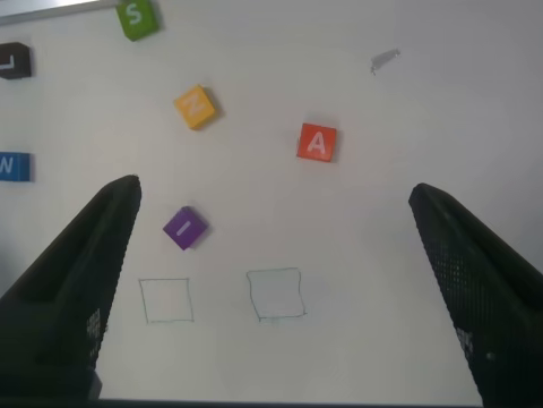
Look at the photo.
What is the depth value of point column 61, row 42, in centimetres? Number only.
35.0
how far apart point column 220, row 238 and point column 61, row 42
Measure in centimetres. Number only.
25.0
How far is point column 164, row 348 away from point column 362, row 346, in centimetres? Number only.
19.5
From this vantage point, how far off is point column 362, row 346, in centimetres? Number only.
35.1
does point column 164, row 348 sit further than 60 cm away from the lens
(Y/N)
N
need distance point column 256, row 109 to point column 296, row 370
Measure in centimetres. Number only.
25.2
